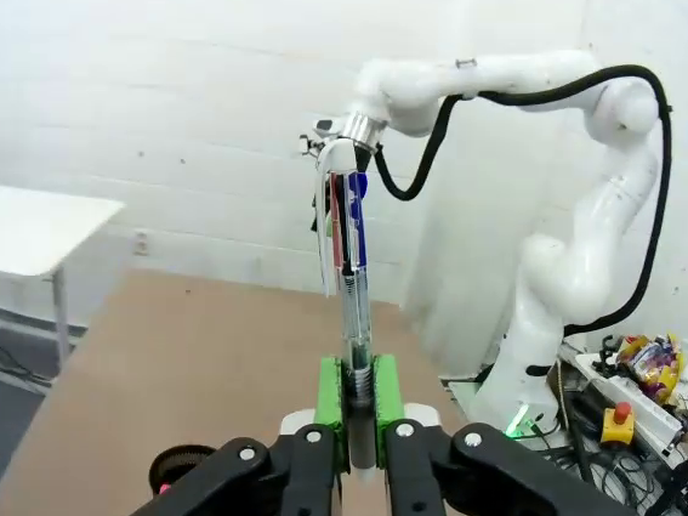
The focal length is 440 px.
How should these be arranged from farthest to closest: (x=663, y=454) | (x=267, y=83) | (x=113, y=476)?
(x=267, y=83) → (x=663, y=454) → (x=113, y=476)

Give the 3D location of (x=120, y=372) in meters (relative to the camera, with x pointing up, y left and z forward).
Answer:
(-0.161, 0.316, 0.553)

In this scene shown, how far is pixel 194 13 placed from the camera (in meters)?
1.422

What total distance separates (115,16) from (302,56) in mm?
769

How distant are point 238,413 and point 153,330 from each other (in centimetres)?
22.7

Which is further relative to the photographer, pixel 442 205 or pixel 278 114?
pixel 442 205

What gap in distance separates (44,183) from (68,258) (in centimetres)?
102.2

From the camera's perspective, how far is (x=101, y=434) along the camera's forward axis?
44.0cm

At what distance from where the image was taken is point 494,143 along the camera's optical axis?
1.794m

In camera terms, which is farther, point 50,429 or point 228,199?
point 228,199

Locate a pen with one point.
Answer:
[347,256]

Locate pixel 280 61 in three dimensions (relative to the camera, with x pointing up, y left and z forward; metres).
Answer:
(0.750, 0.239, 1.553)

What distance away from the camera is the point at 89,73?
4.670 feet

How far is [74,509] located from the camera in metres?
0.332

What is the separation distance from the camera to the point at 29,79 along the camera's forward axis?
136.9cm

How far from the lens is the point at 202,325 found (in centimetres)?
72.0

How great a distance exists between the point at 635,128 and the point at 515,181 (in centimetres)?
131.4

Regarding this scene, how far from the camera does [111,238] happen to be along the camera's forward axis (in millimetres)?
1706
